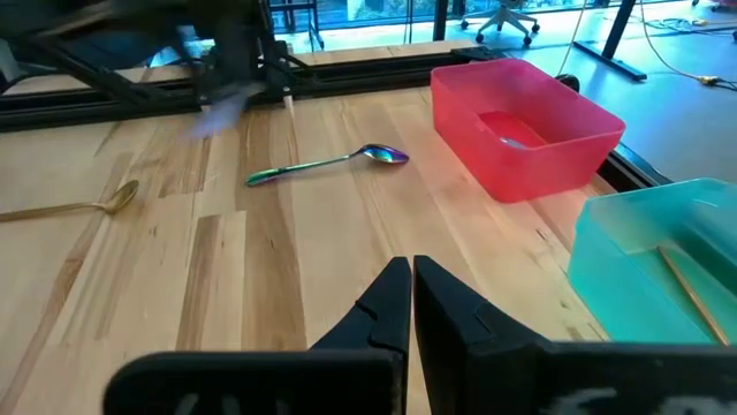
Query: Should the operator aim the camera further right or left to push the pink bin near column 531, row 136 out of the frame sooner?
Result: left
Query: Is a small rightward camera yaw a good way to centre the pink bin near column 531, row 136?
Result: yes
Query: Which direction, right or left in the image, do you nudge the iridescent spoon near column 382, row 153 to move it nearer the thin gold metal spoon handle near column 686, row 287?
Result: right
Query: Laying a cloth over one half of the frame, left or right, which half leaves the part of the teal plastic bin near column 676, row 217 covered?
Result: right
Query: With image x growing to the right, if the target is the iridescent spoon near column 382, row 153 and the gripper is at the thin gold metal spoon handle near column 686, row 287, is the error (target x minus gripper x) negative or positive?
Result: negative
